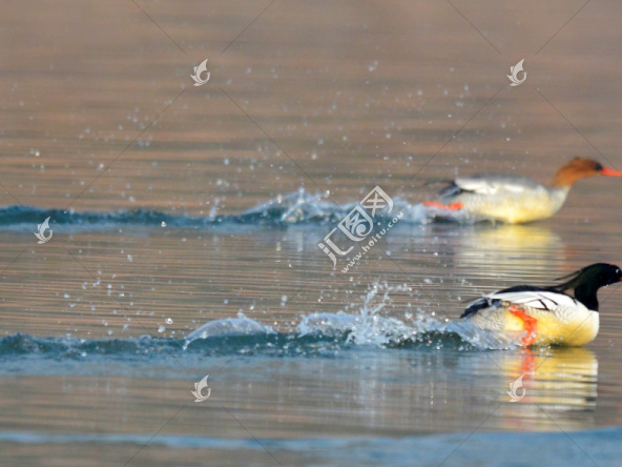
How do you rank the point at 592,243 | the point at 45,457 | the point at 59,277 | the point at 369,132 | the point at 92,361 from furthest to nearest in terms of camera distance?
1. the point at 369,132
2. the point at 592,243
3. the point at 59,277
4. the point at 92,361
5. the point at 45,457

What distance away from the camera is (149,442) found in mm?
8860

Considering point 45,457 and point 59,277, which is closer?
point 45,457

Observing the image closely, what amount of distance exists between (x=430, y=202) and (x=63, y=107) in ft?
22.8

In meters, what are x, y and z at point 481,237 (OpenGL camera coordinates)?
(1.67, -0.04, -16.30)

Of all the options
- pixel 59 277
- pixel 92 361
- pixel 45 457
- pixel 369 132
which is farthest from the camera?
pixel 369 132

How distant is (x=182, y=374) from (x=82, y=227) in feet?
16.8

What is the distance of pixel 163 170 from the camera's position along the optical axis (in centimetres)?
1815

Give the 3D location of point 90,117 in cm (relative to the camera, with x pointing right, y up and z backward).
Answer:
(-279, 147, -2129)

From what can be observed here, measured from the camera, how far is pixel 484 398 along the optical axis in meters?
10.0

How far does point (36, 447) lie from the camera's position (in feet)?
28.5

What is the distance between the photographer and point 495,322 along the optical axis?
37.9ft

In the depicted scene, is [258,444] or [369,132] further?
[369,132]

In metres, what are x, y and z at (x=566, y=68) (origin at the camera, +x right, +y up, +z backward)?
(4.26, 2.74, -27.79)

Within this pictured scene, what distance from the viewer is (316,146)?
20004 millimetres

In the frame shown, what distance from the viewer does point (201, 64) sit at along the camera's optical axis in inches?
970

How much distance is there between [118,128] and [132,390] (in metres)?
10.9

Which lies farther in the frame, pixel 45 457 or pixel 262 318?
pixel 262 318

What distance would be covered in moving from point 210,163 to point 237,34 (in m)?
10.9

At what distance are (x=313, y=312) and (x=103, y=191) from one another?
5.26 metres

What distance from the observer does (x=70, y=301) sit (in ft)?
40.0

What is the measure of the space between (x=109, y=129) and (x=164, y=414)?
11.4 m

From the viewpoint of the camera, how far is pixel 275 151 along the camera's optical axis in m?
19.7
